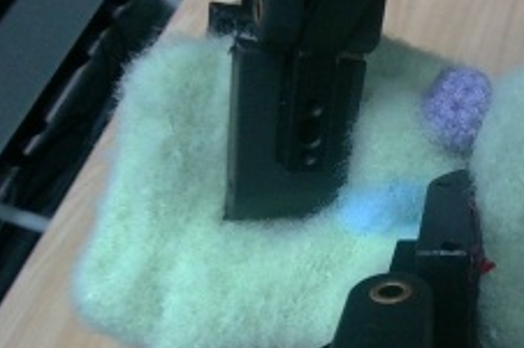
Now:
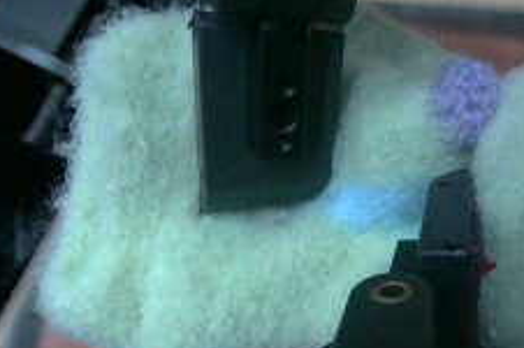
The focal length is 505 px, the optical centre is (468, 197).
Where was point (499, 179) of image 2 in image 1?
moved
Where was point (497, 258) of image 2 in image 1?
moved
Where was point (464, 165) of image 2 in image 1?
moved
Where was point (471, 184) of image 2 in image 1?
moved
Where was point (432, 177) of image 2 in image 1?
moved
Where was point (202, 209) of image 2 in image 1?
moved
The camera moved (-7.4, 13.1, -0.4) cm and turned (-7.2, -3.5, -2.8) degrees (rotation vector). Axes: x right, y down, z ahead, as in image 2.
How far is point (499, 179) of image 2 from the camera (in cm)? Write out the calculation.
Same point in image 1: it moved, so can't triangulate
Estimated depth ≈ 9.0 cm
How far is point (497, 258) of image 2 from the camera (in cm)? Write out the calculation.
Same point in image 1: it moved, so can't triangulate
Estimated depth ≈ 8.9 cm
